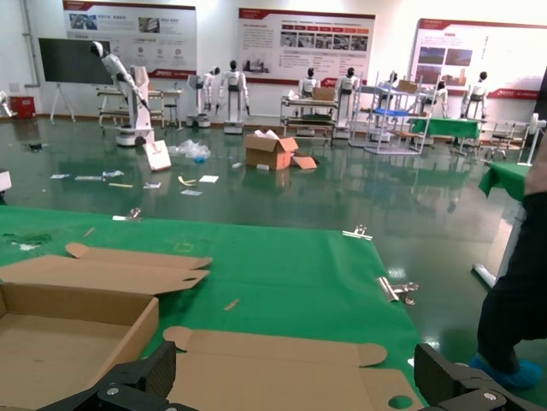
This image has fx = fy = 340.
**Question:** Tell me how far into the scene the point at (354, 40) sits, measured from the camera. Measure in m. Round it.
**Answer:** about 6.5 meters

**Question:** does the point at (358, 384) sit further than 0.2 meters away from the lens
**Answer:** yes

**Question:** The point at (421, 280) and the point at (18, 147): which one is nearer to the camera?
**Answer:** the point at (421, 280)

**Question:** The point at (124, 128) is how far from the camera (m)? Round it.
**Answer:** about 5.6 meters

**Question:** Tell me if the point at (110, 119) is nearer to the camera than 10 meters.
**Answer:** yes

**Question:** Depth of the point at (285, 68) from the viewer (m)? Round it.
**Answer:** about 6.8 meters

